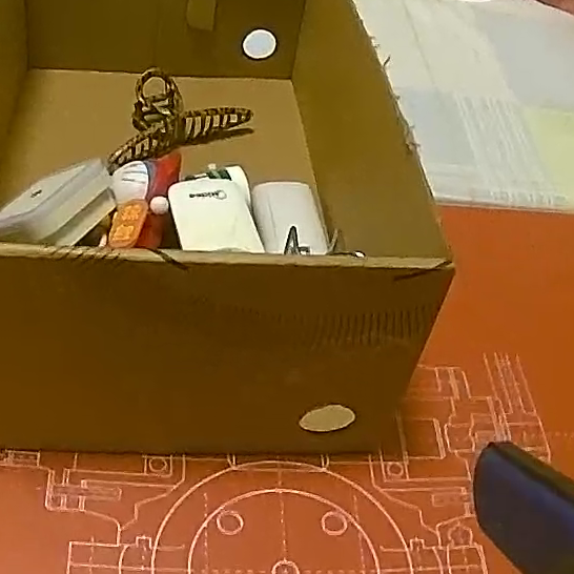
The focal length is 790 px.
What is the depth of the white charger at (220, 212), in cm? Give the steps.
Actual span ≈ 4.2 cm
Endpoints: (175, 223), (250, 206)
Span in the image = sqrt((250 - 175)^2 + (223 - 206)^2) = 77 px
Distance = focal length * actual span / span in the image = 790 * 4.2 / 77 = 43.1 cm
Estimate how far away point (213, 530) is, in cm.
33.2
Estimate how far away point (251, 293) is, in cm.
28.2
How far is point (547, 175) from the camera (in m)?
0.549
